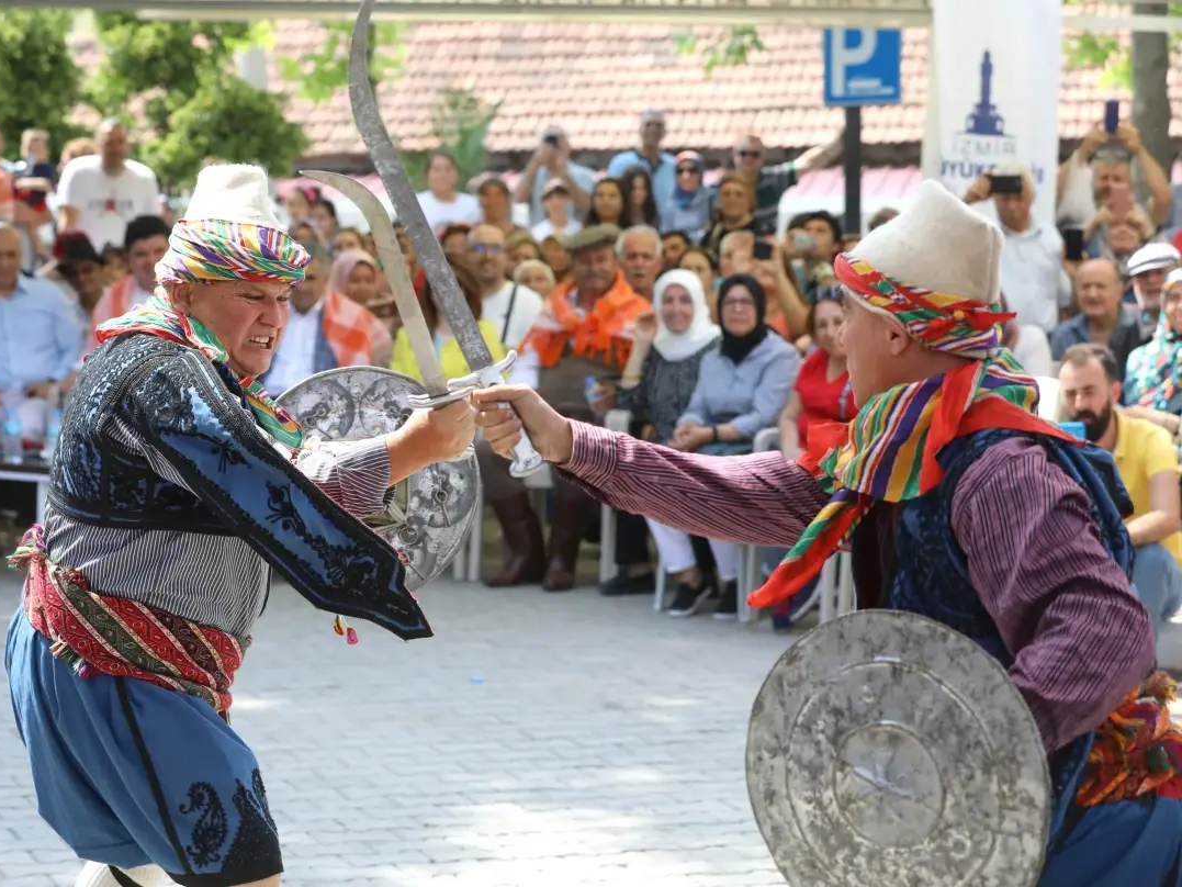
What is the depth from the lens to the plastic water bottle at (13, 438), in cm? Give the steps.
Edges: (9, 409), (13, 462)
True size across the line of sight ≈ 27.3 cm
Size in the image = sqrt((13 - 9)^2 + (462 - 409)^2) = 53 px
Focal length ≈ 1990 px
Distance from the camera = focal length * true size / size in the image = 1990 * 27.3 / 53 = 1025.0 cm
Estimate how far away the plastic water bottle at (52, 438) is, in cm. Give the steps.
Edges: (58, 408), (47, 461)
True size across the line of sight ≈ 27.7 cm
Size in the image = sqrt((58 - 47)^2 + (461 - 408)^2) = 54 px
Distance from the camera = focal length * true size / size in the image = 1990 * 27.7 / 54 = 1020.8 cm
